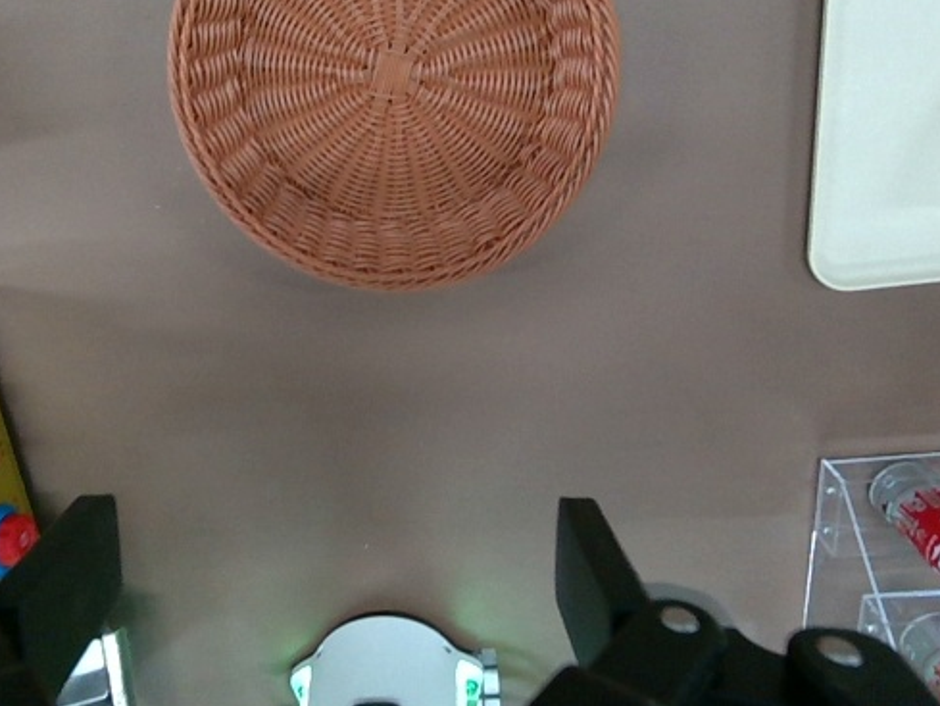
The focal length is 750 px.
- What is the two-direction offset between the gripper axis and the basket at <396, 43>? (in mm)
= right: 13, up: 148
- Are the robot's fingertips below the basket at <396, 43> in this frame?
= yes
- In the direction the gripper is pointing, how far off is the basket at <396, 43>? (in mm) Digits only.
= 379
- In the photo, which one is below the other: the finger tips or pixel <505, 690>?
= pixel <505, 690>
